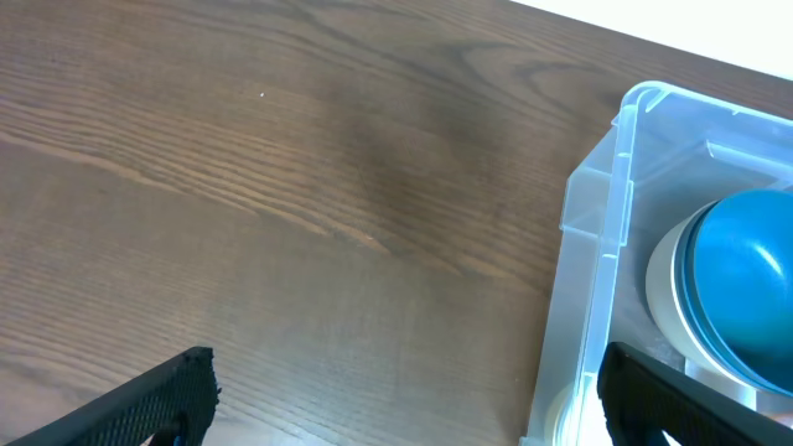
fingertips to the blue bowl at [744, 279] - 435 millimeters
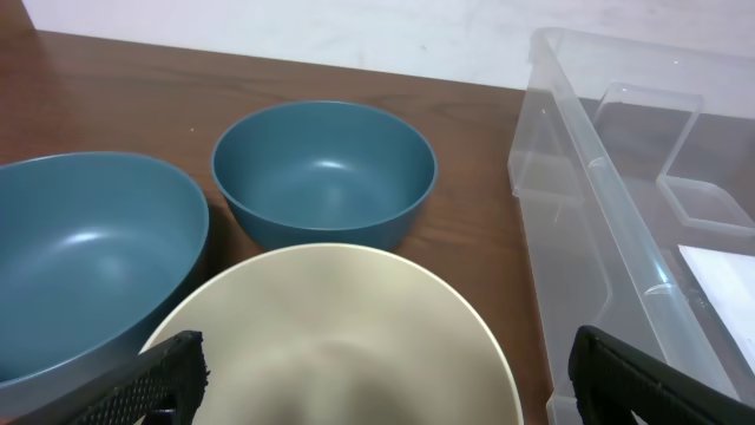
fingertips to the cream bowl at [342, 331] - 144 millimeters
